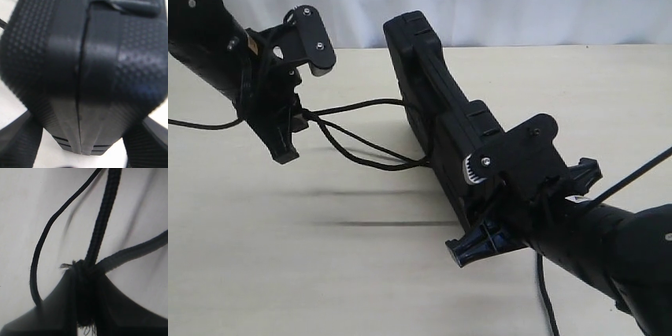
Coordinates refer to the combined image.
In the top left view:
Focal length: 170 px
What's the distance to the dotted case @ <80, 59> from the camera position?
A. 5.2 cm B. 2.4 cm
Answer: A
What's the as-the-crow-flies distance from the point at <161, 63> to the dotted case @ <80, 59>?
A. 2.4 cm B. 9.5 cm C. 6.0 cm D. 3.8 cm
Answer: A
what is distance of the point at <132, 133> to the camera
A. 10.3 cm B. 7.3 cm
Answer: A
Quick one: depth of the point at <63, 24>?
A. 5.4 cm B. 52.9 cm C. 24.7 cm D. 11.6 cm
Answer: A
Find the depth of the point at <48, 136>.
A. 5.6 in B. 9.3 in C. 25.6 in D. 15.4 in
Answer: B
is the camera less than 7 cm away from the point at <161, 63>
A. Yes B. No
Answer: A
